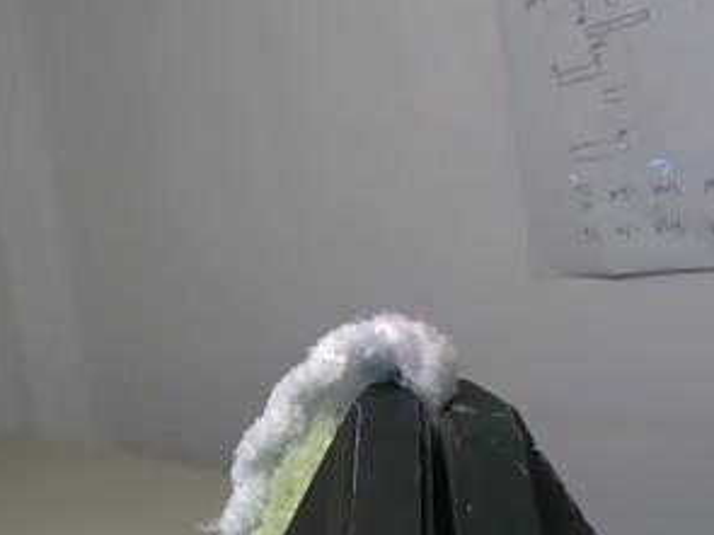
larger camera distance the spot at pixel [327, 102] or the spot at pixel [134, 245]:
the spot at pixel [134, 245]
the spot at pixel [640, 315] z-depth:
1.4 m
the spot at pixel [487, 323] ↔ the spot at pixel [327, 102] distance:
0.5 m
